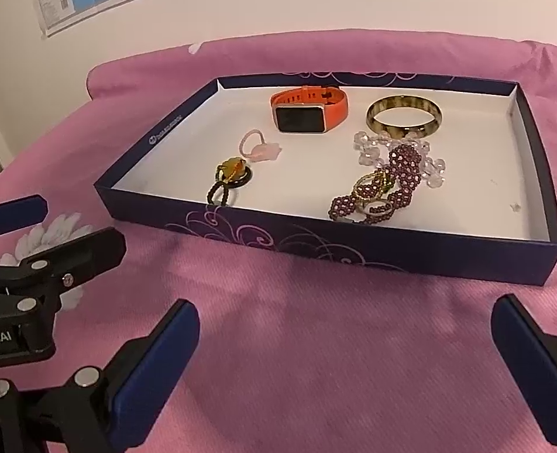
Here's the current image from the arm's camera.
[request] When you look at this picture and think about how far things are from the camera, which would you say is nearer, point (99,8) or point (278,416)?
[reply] point (278,416)
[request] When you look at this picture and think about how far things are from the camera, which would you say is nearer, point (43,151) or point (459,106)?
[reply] point (459,106)
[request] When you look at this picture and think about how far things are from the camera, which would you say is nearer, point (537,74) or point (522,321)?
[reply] point (522,321)
